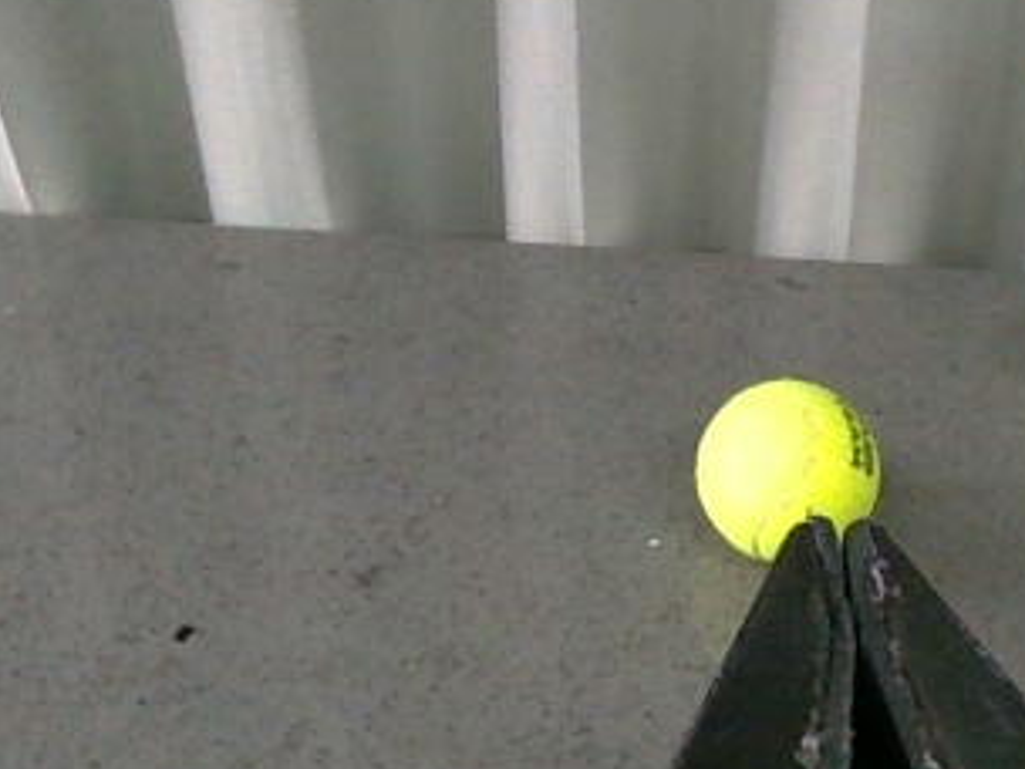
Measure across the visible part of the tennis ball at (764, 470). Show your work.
Real size ≈ 6.4 cm
Edge pixels: (700, 498), (864, 428)
Size in the image = √((864 − 700)² + (498 − 428)²) = 178 px
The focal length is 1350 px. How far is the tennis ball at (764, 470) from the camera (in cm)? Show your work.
Depth = focal length × real size ÷ size in the image = 1350 × 6.4 ÷ 178 = 48.5 cm
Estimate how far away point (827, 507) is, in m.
0.468
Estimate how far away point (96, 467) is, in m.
0.528
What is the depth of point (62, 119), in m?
0.689
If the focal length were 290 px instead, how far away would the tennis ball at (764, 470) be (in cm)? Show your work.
Depth = focal length × real size ÷ size in the image = 290 × 6.4 ÷ 178 = 10.4 cm
